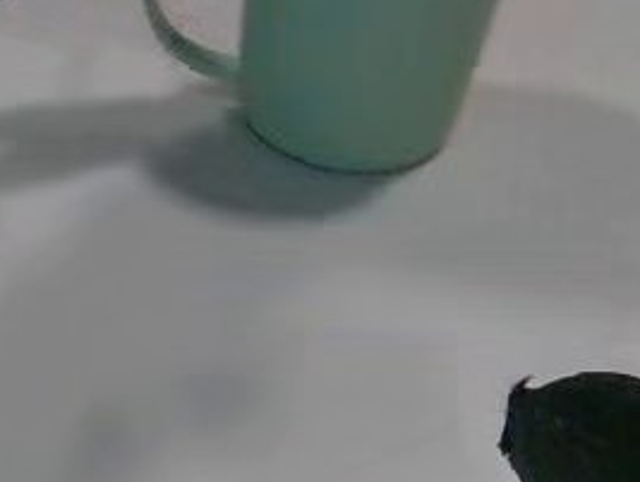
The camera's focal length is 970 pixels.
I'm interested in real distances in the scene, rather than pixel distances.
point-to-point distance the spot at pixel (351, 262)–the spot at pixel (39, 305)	96 mm.
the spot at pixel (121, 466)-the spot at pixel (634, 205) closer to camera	The spot at pixel (121, 466).
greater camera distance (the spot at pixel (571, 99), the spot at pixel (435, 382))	The spot at pixel (571, 99).
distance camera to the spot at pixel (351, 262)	304 mm.
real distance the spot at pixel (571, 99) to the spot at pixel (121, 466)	230 mm.
